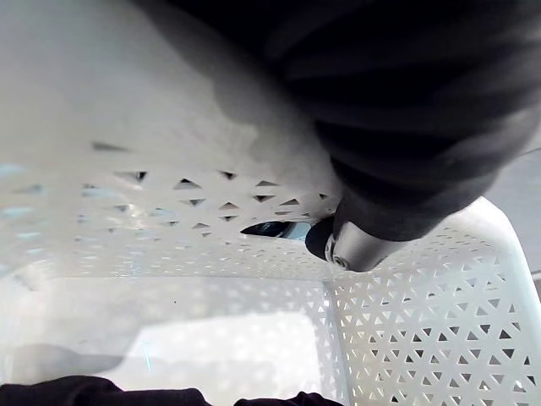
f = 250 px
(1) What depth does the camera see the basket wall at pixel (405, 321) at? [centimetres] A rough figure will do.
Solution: 22 centimetres.
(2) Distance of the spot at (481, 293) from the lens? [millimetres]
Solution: 172 millimetres.
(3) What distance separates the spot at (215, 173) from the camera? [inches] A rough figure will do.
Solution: 3 inches.
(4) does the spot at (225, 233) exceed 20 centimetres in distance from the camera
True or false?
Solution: False.
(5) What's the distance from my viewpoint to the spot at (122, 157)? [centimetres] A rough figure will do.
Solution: 6 centimetres.
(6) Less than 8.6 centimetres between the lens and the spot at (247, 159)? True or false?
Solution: True.
